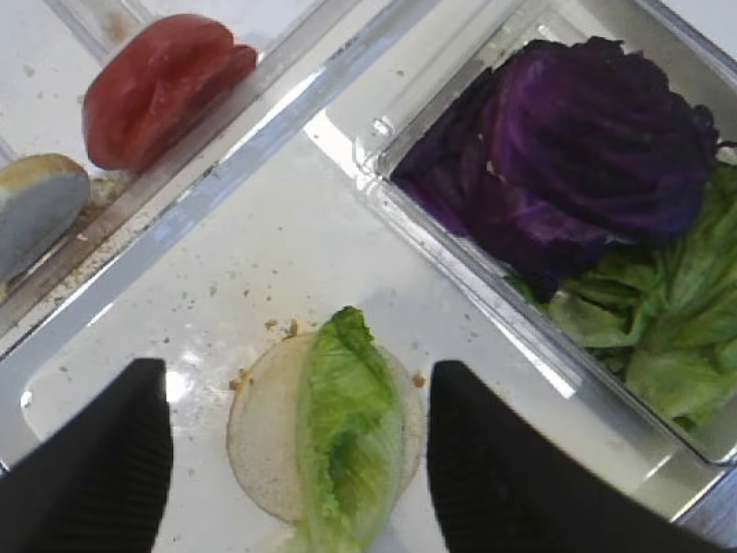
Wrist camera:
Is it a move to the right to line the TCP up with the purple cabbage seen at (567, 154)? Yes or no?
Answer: Yes.
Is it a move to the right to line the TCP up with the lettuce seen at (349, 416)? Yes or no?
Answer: Yes.
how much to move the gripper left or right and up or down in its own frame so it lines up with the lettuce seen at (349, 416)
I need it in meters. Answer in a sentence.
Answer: To line the gripper up with the lettuce seen at (349, 416) in its own frame, it should move 0.021 m to the right and 0.099 m down.
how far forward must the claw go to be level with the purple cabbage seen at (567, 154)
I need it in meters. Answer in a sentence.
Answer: To be level with the purple cabbage seen at (567, 154), the gripper must still advance 0.179 m.
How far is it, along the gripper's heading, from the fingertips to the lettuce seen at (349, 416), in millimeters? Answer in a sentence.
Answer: The axial distance from the jaws to the lettuce seen at (349, 416) is 128 mm.
